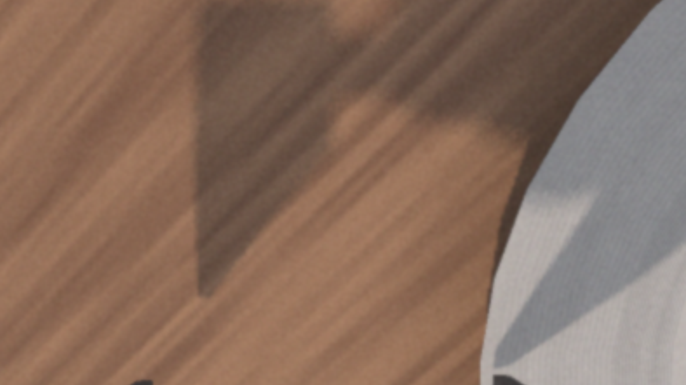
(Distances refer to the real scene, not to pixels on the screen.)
Q1. What's the distance between the spot at 638,283 and the spot at 382,382?
A1. 69 mm

Q2. what's the real distance the spot at 551,300 to the spot at 608,300
A2. 15 mm

Q3. Depth reading at the spot at 638,283?
A3. 123 mm

